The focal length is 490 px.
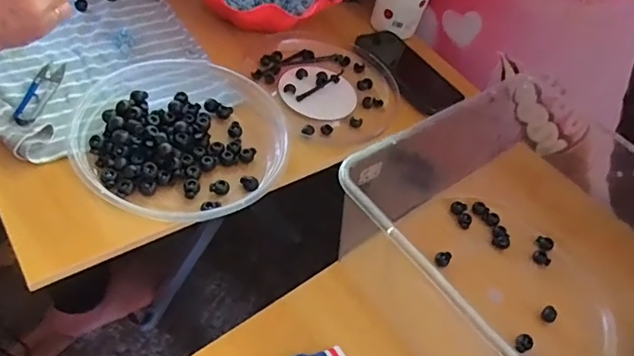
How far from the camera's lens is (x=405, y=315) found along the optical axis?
473mm

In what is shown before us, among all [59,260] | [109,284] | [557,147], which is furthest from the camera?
[109,284]

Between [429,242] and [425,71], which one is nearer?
[429,242]

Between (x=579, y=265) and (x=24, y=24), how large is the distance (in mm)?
649

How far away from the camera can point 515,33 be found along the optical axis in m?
0.723

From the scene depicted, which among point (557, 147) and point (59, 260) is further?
point (557, 147)

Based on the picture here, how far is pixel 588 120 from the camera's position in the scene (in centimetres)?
67.3

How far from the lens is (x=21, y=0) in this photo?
46.8 cm

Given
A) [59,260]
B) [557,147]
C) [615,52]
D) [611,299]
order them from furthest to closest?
[557,147] > [615,52] > [611,299] > [59,260]

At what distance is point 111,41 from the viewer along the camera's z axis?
2.035 ft

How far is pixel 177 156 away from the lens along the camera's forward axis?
0.498m

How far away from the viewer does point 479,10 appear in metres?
0.753

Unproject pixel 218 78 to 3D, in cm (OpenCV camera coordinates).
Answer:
(-12.3, -12.4, 61.2)

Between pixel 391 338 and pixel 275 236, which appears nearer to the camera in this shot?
pixel 391 338

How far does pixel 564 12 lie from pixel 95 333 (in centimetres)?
92.2

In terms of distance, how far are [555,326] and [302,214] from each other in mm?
585

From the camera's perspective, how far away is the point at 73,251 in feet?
1.389

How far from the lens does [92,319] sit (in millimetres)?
832

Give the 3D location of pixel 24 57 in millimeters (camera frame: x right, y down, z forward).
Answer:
(-338, -139, 567)

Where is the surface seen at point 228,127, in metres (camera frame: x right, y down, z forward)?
(-0.100, -0.057, 0.554)

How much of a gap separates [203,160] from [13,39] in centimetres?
21.7

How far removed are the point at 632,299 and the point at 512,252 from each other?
0.462 feet

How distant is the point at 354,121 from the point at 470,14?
311mm
